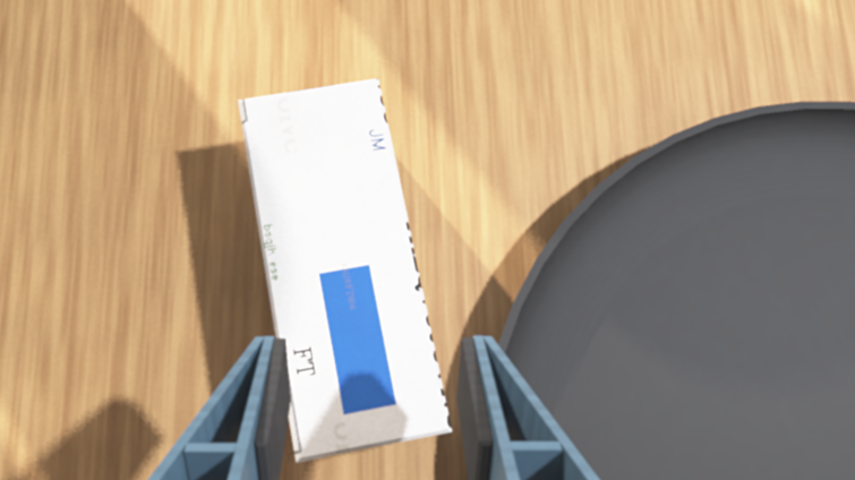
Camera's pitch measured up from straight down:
17°
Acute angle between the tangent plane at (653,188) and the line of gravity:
68°
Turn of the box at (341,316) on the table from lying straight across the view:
78°
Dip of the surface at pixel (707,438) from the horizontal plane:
0°
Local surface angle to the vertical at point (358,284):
90°
